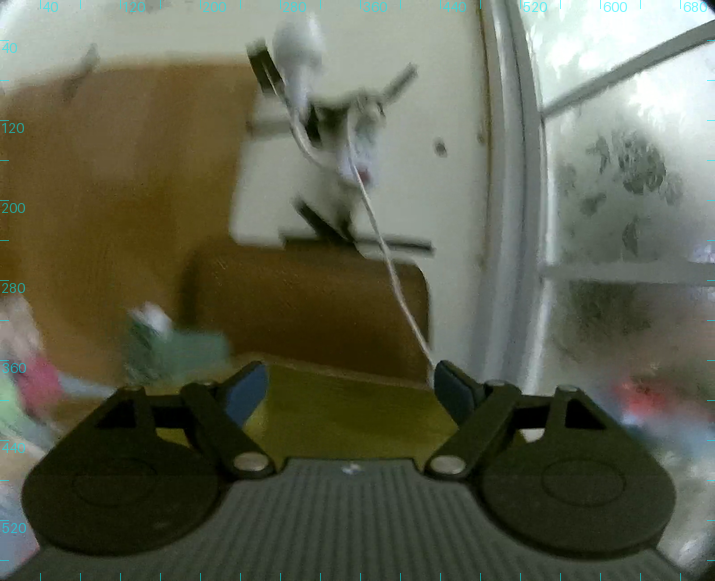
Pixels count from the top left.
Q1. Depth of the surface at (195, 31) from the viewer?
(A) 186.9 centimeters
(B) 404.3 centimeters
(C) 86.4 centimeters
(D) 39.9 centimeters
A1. D

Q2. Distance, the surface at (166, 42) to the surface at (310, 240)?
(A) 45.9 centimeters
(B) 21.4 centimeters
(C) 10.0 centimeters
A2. A

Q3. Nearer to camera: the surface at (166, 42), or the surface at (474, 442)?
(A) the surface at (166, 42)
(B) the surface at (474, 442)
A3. B

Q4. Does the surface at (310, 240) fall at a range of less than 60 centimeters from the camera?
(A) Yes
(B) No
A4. A

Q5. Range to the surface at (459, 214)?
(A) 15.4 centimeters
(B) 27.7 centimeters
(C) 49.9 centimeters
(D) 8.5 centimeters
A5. C

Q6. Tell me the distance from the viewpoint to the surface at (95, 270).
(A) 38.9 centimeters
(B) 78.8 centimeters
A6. A

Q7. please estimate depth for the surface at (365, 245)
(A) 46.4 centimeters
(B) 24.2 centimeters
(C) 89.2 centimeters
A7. A

